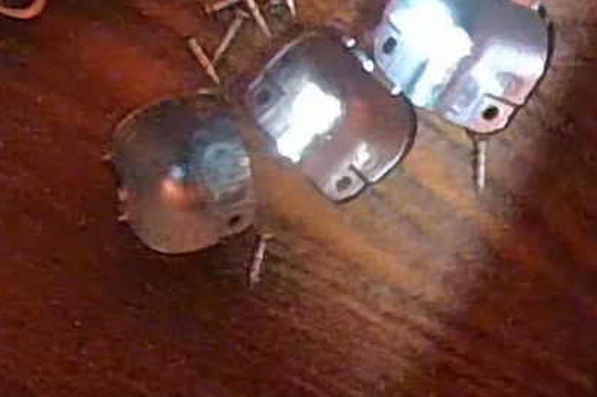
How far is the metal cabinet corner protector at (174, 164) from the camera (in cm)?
21.5
